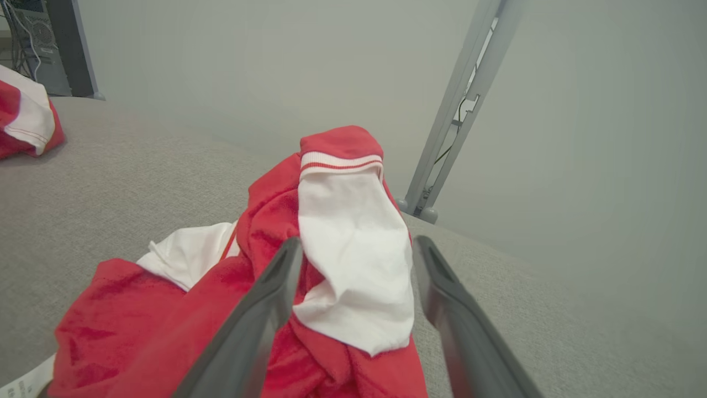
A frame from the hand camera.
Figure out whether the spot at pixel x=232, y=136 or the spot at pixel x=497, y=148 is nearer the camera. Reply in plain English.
The spot at pixel x=497, y=148 is closest.
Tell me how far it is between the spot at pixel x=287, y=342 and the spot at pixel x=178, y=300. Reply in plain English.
Estimated: 9.0 centimeters.
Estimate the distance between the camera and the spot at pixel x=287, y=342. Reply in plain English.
13.1 centimeters or so.
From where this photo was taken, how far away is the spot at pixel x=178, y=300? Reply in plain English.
Roughly 17.2 centimeters.
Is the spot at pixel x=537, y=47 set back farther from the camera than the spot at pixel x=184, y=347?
Yes
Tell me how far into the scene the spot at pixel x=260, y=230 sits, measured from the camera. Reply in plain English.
14.9 centimeters, roughly.
